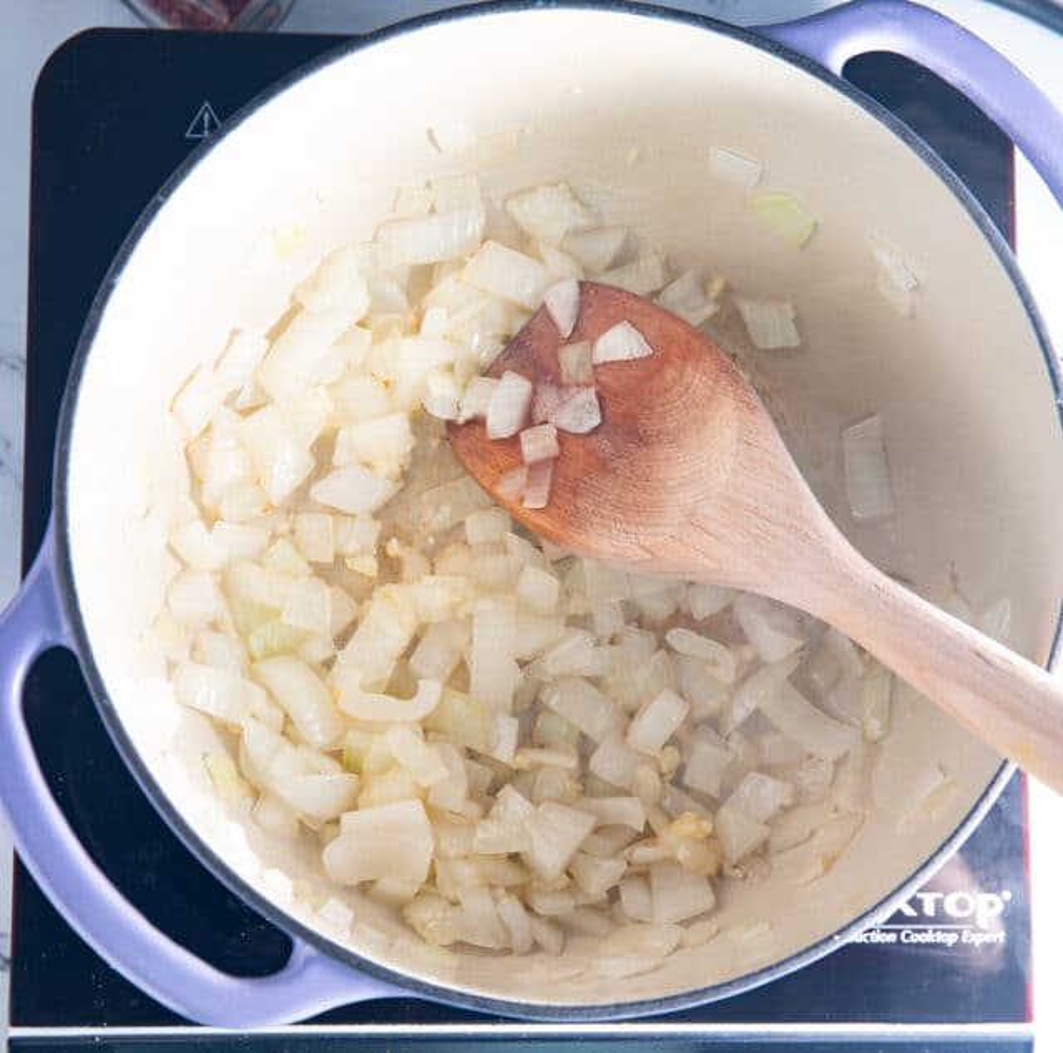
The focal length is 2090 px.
open gripper how much for the chopped onion piece at x=494, y=651? I need it in cm. Leave out the unit. Answer: 1.2
Report the longest visible dimension of the chopped onion piece at x=494, y=651. I need it in cm. Leave out the unit. Answer: 3.2
Could you estimate how far the chopped onion piece at x=494, y=651 is from the camera? I need it in cm. Leave out the unit. Answer: 59.8
